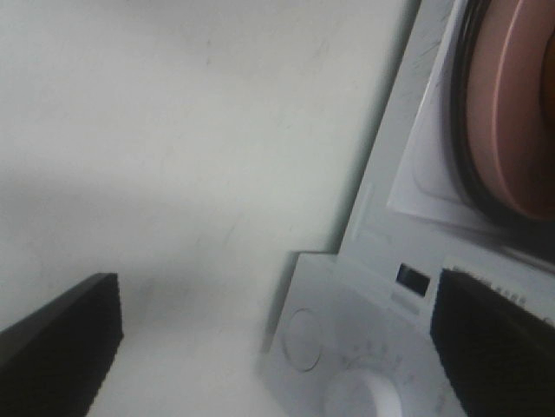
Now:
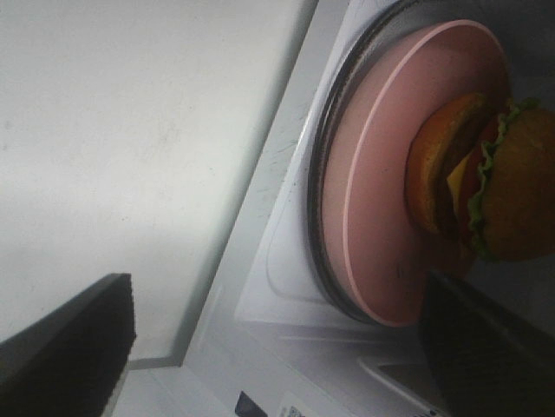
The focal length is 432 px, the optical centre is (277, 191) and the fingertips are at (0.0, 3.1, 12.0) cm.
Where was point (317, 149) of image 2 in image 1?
[460, 48]
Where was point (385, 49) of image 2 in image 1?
out of view
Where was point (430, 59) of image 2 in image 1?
out of view
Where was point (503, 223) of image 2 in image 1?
out of view
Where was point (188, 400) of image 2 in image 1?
[351, 277]
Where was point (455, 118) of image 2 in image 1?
out of view
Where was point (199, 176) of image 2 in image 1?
[345, 88]
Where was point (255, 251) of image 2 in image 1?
[403, 147]
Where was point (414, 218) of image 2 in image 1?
[549, 120]
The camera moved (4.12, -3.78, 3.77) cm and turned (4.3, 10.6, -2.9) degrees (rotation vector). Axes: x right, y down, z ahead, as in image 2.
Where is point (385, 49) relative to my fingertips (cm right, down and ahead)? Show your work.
Same point in image 1: out of view, so can't triangulate
Depth ≈ 28.1 cm
Right of the camera = (x - centre x) · depth / focal length = (385 - 277) · 28.1 / 432 = 7.0 cm
Down from the camera = (y - centre y) · depth / focal length = (49 - 191) · 28.1 / 432 = -9.2 cm
Offset = (right, down, depth) - fingertips = (7.0, -9.2, 28.1) - (0.0, 3.1, 12.0) = (7.0, -12.3, 16.1) cm
If I closed now, would that point be between the fingertips? no
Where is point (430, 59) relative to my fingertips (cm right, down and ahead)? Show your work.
Same point in image 1: out of view, so can't triangulate
Depth ≈ 30.1 cm
Right of the camera = (x - centre x) · depth / focal length = (430 - 277) · 30.1 / 432 = 10.7 cm
Down from the camera = (y - centre y) · depth / focal length = (59 - 191) · 30.1 / 432 = -9.2 cm
Offset = (right, down, depth) - fingertips = (10.7, -9.2, 30.1) - (0.0, 3.1, 12.0) = (10.7, -12.3, 18.1) cm
If I closed now, would that point be between the fingertips? no
